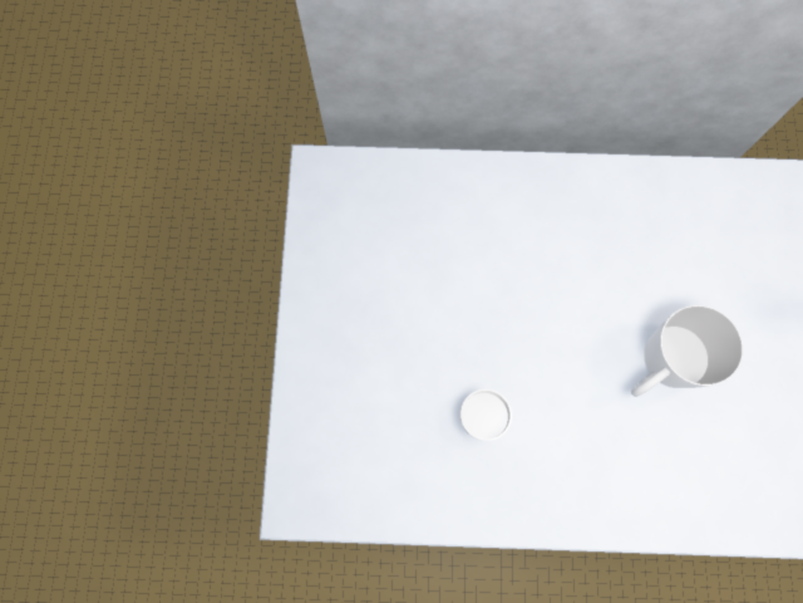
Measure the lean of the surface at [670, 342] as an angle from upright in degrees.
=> 90 deg
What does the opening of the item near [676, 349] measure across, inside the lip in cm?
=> 9.0 cm
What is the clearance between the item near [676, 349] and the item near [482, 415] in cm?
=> 14.0 cm
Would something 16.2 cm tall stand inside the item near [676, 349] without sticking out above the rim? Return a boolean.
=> false
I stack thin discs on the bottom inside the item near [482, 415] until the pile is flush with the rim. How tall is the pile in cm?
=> 1.9 cm
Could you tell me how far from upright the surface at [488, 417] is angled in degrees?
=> 90 deg
